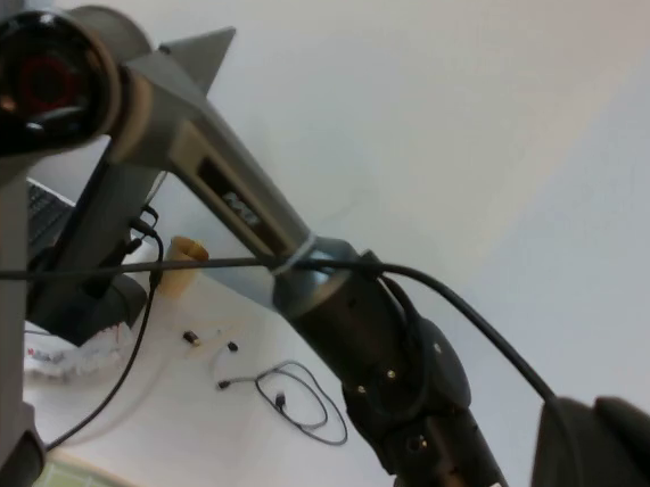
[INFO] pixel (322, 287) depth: 38 cm
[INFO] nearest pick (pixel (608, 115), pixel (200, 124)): Pixel (200, 124)
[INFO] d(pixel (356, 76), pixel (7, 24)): 64 cm
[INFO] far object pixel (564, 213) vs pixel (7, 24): Pixel (564, 213)
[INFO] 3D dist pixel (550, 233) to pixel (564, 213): 3 cm
